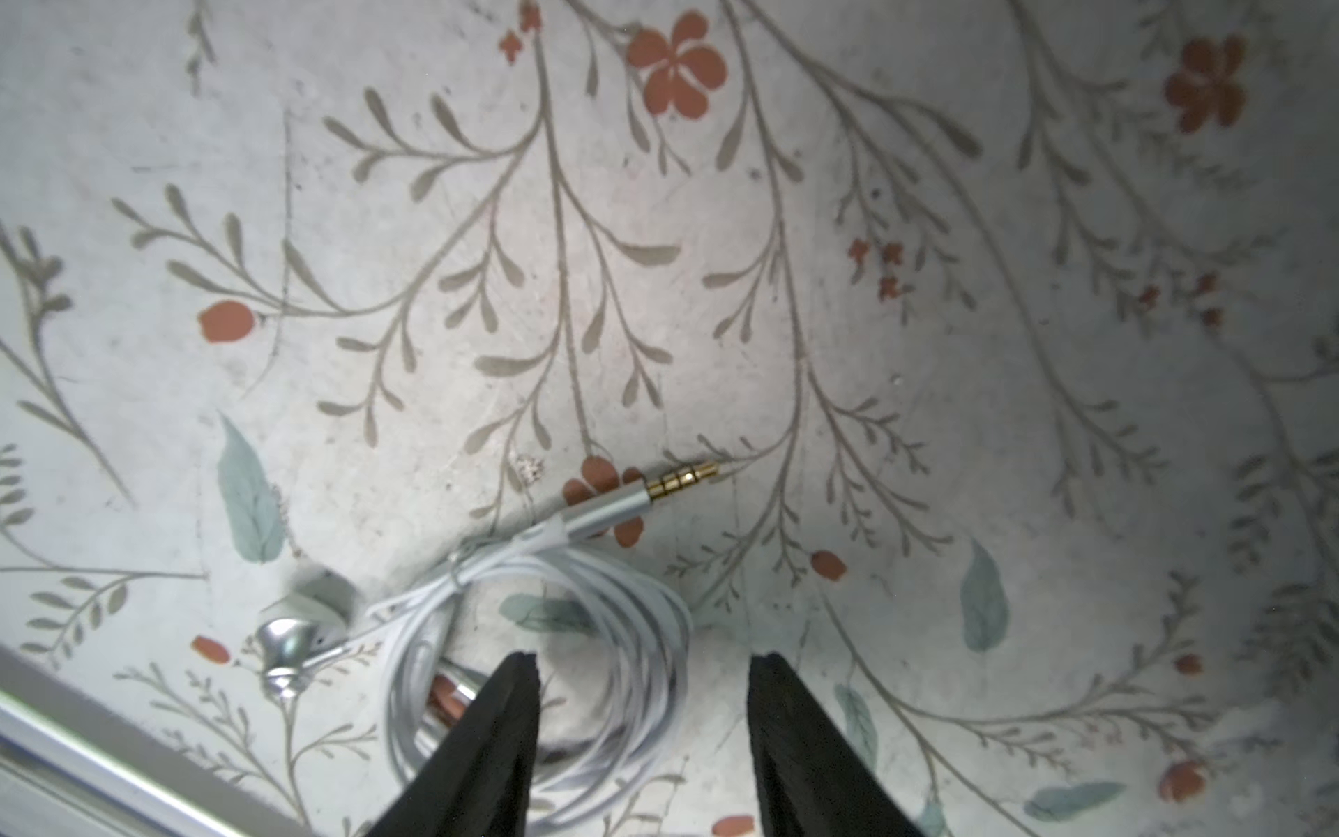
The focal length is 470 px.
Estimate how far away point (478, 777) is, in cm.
6.5
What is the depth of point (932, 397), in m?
0.093
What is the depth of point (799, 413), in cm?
9.4
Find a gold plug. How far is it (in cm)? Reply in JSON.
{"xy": [681, 478], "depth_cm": 9.4}
